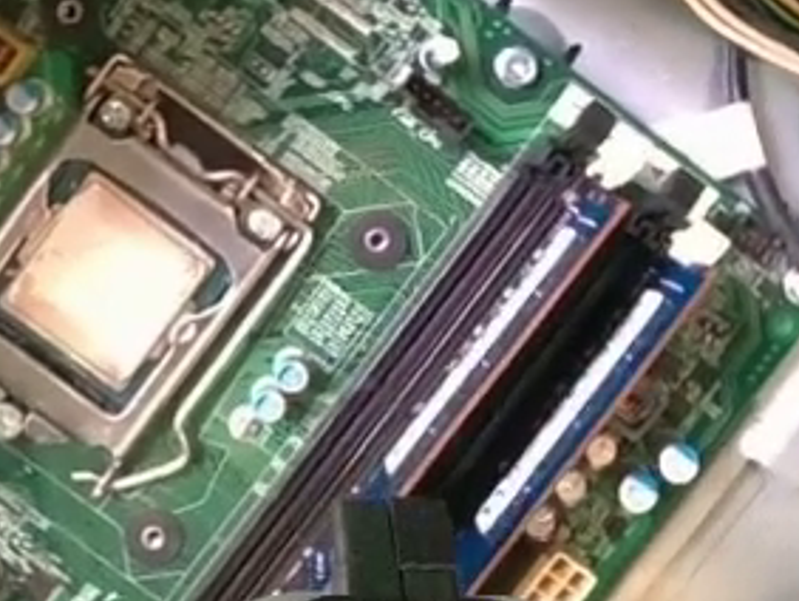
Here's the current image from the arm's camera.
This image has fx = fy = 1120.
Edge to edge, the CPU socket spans 50 mm.
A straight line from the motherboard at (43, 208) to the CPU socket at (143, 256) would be 21 mm long.
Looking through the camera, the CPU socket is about 217 mm away.
